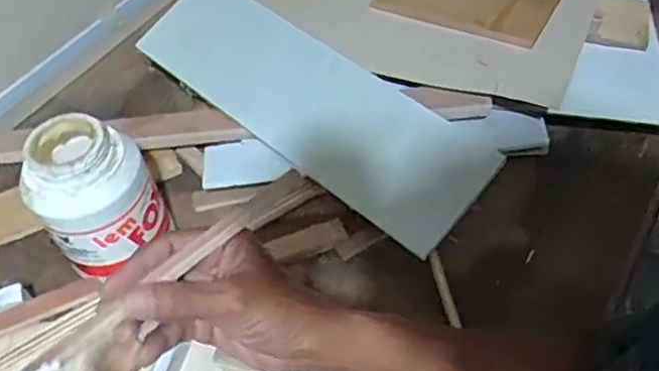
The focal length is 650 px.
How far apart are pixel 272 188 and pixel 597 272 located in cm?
31.9

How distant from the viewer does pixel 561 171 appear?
663 mm

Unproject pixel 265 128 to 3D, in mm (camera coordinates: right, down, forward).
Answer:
(-63, -57, 649)

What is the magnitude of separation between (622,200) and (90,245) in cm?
50.6

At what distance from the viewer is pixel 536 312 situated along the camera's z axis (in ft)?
1.929

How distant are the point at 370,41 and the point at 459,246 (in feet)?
0.910

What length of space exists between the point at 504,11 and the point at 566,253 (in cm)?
25.8

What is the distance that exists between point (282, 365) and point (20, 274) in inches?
15.48

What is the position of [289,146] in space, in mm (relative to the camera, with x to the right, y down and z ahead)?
(-38, -38, 630)

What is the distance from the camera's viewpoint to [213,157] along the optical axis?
2.145ft

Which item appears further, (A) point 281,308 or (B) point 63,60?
(B) point 63,60

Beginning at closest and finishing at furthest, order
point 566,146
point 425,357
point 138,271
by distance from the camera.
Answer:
point 138,271, point 425,357, point 566,146

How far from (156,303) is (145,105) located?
0.494 meters

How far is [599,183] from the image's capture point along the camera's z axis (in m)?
0.660

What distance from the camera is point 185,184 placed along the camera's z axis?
69.3 centimetres

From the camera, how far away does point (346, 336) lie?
364mm

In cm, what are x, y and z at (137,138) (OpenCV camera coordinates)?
(-20.3, -5.0, 69.7)

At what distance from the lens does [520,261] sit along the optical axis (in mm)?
608

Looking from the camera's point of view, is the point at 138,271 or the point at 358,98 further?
the point at 358,98

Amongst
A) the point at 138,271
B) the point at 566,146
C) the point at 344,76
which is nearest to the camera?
the point at 138,271

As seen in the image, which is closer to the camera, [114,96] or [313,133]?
[313,133]

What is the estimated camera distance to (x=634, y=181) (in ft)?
2.159

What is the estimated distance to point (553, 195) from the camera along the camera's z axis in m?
0.649
